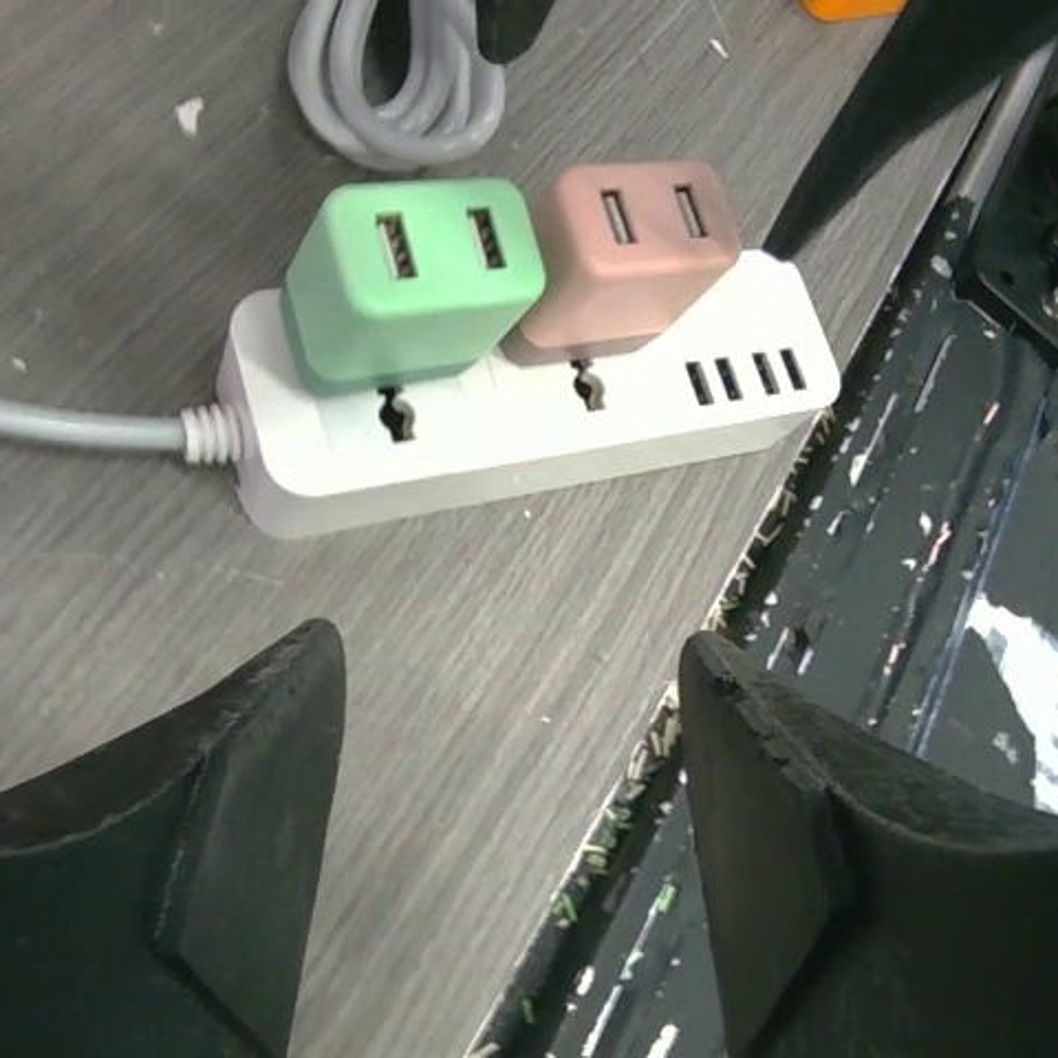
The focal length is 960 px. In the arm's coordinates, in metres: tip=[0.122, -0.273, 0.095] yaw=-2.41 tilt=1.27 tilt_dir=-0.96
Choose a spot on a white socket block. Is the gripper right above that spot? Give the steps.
White socket block: pixel (708, 395)
Spot straight below the gripper: (393, 733)
Error right in the picture ≈ 0.071 m
Error up in the picture ≈ 0.085 m
Picture right, in the arm's axes = (cos(yaw), sin(yaw)) = (cos(-2.41), sin(-2.41)) = (-0.744, -0.668)
Picture up, in the arm's axes = (-sin(yaw), cos(yaw)) = (0.668, -0.744)
Move = error right × picture right + error up × picture up = 0.071 × (-0.744, -0.668) + 0.085 × (0.668, -0.744) = (0.004, -0.111) m
Target = tip + move = (0.122, -0.273) + (0.004, -0.111) = (0.126, -0.384) m
Length of the move = √(0.004² + (-0.111)²) = 0.111 m
Lined up (within 0.02 m)? 0.111 ≥ 0.02, so no
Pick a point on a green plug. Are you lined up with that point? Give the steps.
Green plug: pixel (417, 265)
Spot straight below the gripper: (393, 733)
Error right in the picture ≈ -0.017 m (measured parallel to the ground, though from here the point appears right of the landing spot)
Error up in the picture ≈ 0.068 m
Picture right, in the arm's axes = (cos(yaw), sin(yaw)) = (cos(-2.41), sin(-2.41)) = (-0.744, -0.668)
Picture up, in the arm's axes = (-sin(yaw), cos(yaw)) = (0.668, -0.744)
Move = error right × picture right + error up × picture up = -0.017 × (-0.744, -0.668) + 0.068 × (0.668, -0.744) = (0.058, -0.039) m
Target = tip + move = (0.122, -0.273) + (0.058, -0.039) = (0.180, -0.312) m
Length of the move = √(0.058² + (-0.039)²) = 0.070 m
Lined up (within 0.02 m)? 0.070 ≥ 0.02, so no
